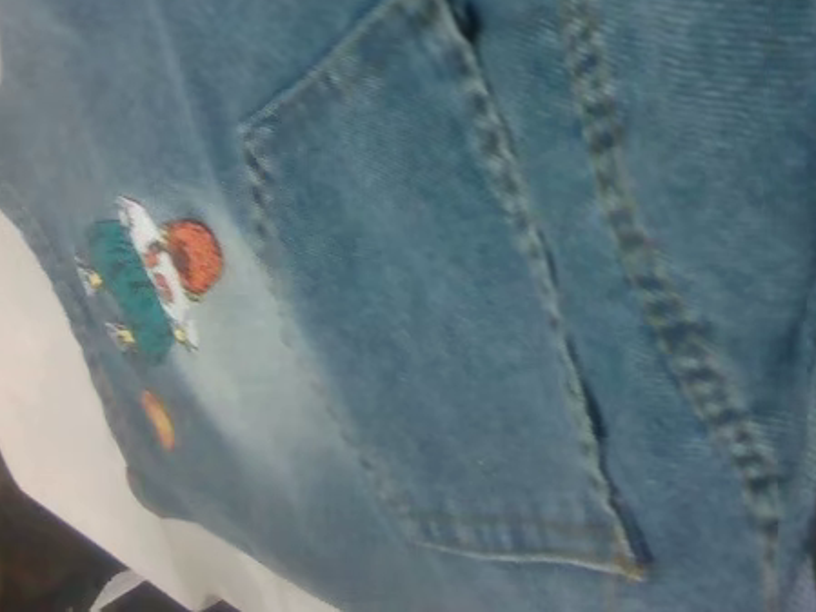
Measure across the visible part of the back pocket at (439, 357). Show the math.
True size ≈ 13.3 cm
Edges: (336, 48), (506, 557)
Size in pixels = sqrt((506 - 336)^2 + (557 - 48)^2) = 537 px
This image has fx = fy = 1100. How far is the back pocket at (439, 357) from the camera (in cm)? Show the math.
Depth = focal length * true size / size in pixels = 1100 * 13.3 / 537 = 27.2 cm
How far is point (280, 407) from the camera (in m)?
0.358
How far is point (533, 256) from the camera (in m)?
0.226
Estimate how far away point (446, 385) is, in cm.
27.2
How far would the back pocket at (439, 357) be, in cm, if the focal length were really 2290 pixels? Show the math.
Depth = focal length * true size / size in pixels = 2290 * 13.3 / 537 = 56.7 cm
